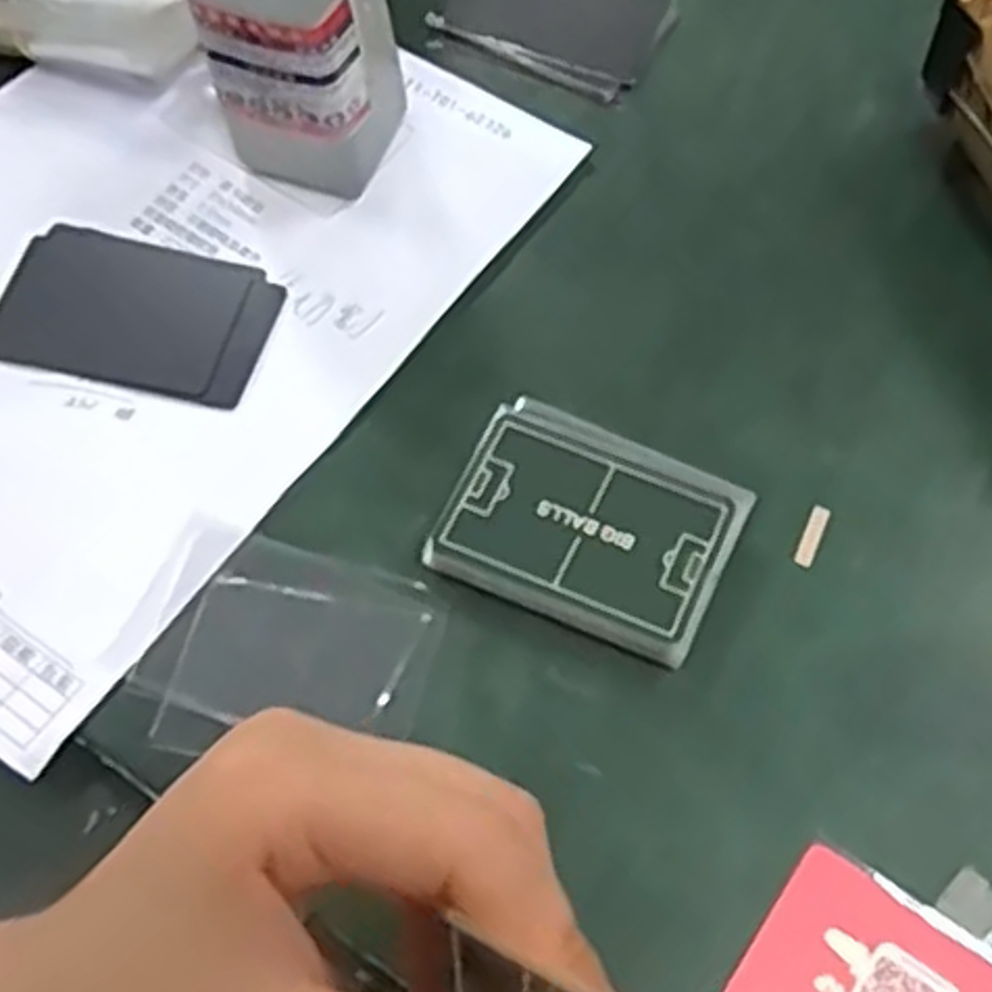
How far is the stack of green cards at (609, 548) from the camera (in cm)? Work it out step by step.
Opposite edges: (459, 476), (718, 586)
True size: about 9.1 cm
Apparent size = sqrt((718 - 459)^2 + (586 - 476)^2) = 281 px
Focal length: about 1190 px
Distance from the camera = focal length * true size / apparent size = 1190 * 9.1 / 281 = 38.5 cm
